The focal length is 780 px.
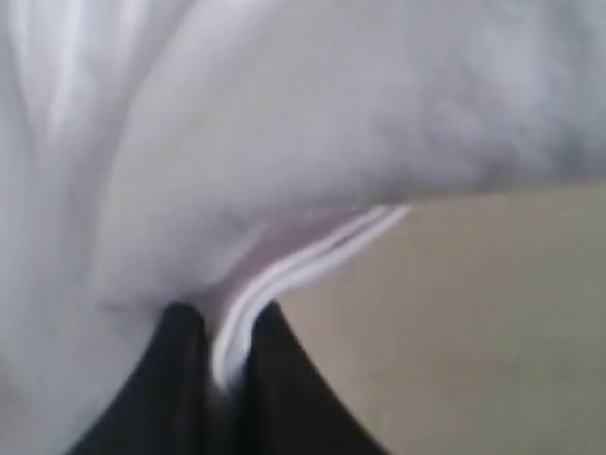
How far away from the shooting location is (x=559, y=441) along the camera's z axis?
0.433 feet

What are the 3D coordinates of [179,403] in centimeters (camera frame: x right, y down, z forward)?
(-1.4, 1.9, 8.7)

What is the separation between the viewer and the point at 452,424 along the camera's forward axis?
142 millimetres

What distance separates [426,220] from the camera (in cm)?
14.6

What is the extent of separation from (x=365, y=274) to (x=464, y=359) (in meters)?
0.02

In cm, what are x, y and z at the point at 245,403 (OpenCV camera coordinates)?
(-0.7, 2.1, 9.7)

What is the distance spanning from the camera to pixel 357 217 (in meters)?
0.15

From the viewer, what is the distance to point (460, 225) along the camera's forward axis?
143 millimetres

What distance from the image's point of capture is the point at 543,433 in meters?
0.13

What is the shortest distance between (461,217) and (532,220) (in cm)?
1.2

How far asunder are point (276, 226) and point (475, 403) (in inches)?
1.80

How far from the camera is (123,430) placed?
81mm

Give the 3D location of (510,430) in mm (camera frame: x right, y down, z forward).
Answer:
(34, 33, 136)

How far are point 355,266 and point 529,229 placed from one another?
0.03 meters

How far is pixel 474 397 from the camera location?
0.14 metres

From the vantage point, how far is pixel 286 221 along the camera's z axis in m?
0.15
